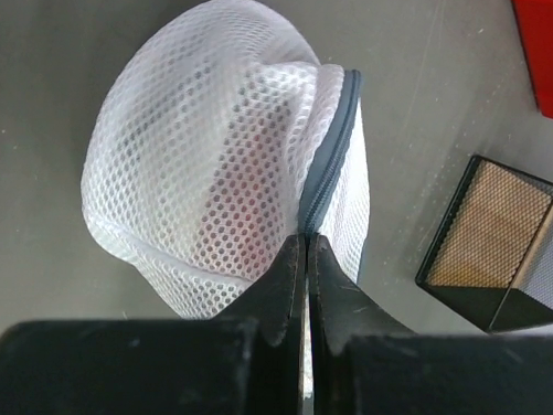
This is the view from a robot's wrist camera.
Estimate the distance between the camera and the surface at column 222, row 261. In centimetres, please. Answer: Around 16.7 centimeters
is the surface at column 375, row 226 behind the surface at column 530, row 134 depth-wise Answer: No
Find the distance between the surface at column 244, row 240 and the surface at column 453, row 219. In centimetres, please. Answer: Around 36.5 centimeters
i need the depth for the surface at column 244, row 240
In centimetres, please. Answer: Around 16.4 centimeters
Tell me the distance from the viewpoint to the surface at column 453, row 219. In centimetres, please. Answer: Around 46.5 centimeters
Which is at less depth: the surface at column 129, row 173 or the surface at column 148, row 301? Answer: The surface at column 129, row 173
Judging from the image, how far is the surface at column 129, row 173 from the surface at column 148, row 301, in centimetres? Answer: Around 13.5 centimeters
